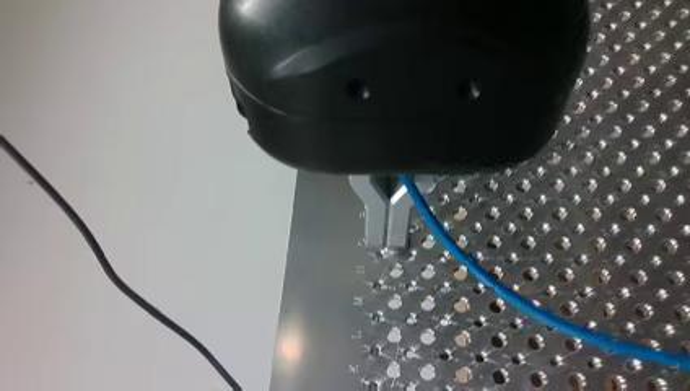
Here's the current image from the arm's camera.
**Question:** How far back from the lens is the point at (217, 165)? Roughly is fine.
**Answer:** 37 cm

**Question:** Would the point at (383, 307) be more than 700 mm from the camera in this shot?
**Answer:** no

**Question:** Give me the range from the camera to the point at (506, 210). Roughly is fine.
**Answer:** 32 cm

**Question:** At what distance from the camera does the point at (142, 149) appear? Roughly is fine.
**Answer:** 39 cm

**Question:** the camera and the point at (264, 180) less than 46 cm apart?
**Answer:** yes

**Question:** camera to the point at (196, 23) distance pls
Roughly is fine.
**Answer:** 44 cm

